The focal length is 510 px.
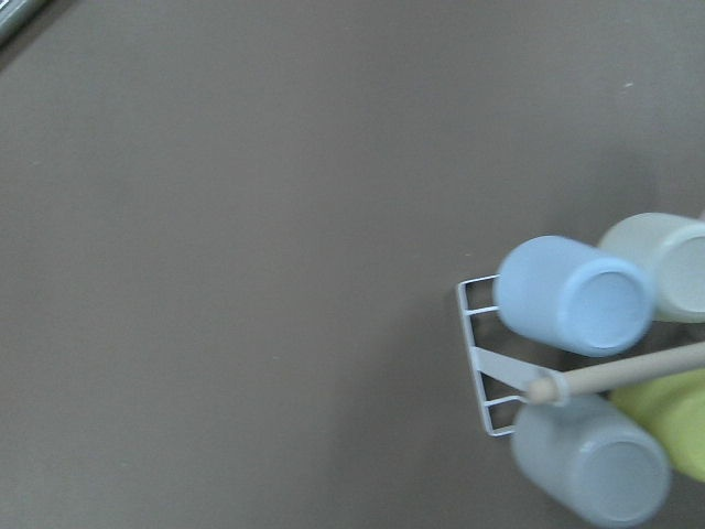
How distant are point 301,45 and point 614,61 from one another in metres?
0.304

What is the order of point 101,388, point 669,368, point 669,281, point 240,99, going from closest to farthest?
point 669,368, point 669,281, point 101,388, point 240,99

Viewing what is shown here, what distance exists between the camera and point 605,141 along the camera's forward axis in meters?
0.490

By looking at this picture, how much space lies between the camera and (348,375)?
45.5cm

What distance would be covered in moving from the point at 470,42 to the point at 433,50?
0.038 meters

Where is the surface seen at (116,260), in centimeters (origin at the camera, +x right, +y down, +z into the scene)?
(-21.0, -0.6, 45.5)

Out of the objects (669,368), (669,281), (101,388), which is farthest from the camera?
(101,388)

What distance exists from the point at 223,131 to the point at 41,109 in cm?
16.5

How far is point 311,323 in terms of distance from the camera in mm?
458

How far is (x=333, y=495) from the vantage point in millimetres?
446

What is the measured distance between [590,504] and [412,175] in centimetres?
29.9

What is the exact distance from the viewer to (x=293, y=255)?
46.4 cm

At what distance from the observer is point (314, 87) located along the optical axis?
1.575ft

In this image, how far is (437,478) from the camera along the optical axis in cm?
45.2

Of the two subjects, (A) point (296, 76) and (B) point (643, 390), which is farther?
(A) point (296, 76)

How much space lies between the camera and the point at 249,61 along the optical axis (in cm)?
47.8

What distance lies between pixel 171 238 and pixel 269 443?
201 mm

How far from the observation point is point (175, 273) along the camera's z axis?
45.7cm

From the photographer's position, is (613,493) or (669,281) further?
(669,281)

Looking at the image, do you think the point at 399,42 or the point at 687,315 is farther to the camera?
the point at 399,42

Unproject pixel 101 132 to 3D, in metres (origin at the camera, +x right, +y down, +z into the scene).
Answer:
(-0.228, -0.123, 0.465)

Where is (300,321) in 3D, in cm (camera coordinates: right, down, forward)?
(-4.7, 4.8, 45.8)

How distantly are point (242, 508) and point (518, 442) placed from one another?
243 millimetres
